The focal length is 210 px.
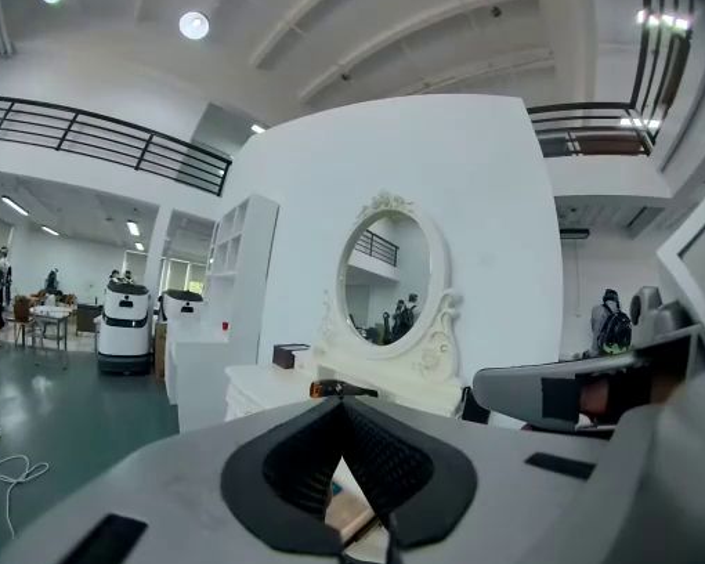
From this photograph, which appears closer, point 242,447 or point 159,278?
point 242,447

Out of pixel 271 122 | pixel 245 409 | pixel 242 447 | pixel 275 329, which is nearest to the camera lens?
pixel 242 447

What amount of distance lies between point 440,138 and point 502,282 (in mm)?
696

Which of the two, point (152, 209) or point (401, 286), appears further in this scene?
point (152, 209)

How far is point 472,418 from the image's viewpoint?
0.505m

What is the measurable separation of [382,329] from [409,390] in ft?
0.942

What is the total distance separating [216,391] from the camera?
3.861 feet

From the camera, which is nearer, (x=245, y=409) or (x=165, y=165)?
(x=245, y=409)

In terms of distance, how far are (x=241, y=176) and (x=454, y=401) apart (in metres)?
3.385

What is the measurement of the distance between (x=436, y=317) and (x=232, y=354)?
134.9 centimetres

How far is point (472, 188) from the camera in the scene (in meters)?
0.723

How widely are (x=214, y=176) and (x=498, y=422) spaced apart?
14.864ft

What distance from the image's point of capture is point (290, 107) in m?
4.072

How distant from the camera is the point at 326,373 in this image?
85.9 centimetres

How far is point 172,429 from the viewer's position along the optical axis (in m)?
1.022

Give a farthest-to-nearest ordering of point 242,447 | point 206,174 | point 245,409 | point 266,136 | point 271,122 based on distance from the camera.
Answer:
point 271,122
point 206,174
point 266,136
point 245,409
point 242,447

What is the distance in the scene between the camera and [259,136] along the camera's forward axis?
2587 mm

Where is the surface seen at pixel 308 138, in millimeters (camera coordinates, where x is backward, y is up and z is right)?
(-1580, 1225, -352)

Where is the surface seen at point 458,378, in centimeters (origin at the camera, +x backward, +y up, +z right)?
(-61.4, -31.1, 35.2)

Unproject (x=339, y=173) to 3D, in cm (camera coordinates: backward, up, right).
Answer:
(-121.8, 67.1, -7.4)

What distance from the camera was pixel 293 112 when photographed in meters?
4.141

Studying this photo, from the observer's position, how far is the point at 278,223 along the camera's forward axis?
1581 millimetres

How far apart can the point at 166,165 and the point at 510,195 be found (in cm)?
441.1
